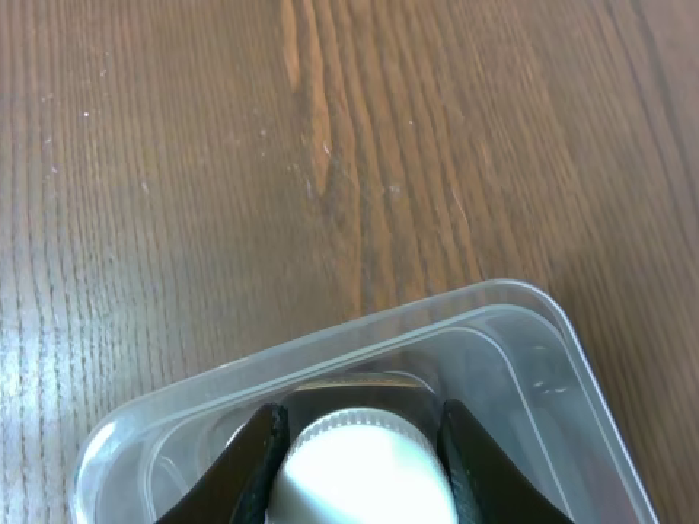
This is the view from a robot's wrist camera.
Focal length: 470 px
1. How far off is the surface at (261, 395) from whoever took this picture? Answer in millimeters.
208 millimeters.
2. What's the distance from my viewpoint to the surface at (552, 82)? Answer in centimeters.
26.9 centimeters.
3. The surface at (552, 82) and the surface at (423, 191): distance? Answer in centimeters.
10.7 centimeters.
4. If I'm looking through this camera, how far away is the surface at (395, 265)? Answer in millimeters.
231 millimeters.
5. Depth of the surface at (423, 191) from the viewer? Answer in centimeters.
24.2 centimeters.
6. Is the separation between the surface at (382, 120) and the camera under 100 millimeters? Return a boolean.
False
